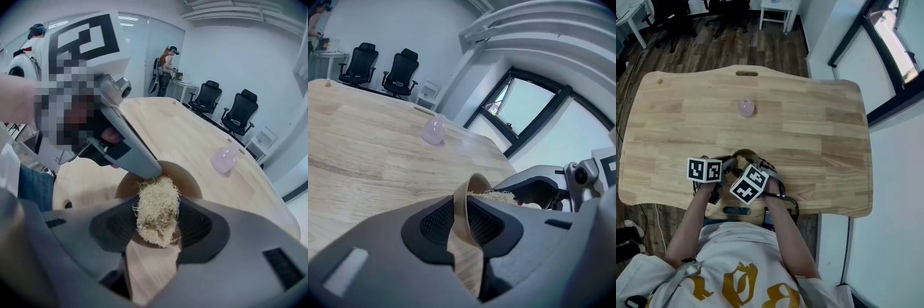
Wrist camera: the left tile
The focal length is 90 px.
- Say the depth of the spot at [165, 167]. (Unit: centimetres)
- Close to 12.2cm.
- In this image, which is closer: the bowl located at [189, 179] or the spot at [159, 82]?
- The closer one is the bowl located at [189, 179].
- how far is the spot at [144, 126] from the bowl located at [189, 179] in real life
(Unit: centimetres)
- About 31.4cm, straight-line.
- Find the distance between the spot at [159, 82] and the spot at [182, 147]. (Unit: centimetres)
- About 240.2cm apart.
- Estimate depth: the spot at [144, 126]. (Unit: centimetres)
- Close to 37.6cm.
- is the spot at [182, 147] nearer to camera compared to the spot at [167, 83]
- yes
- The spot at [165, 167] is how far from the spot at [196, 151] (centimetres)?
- About 22.6cm.
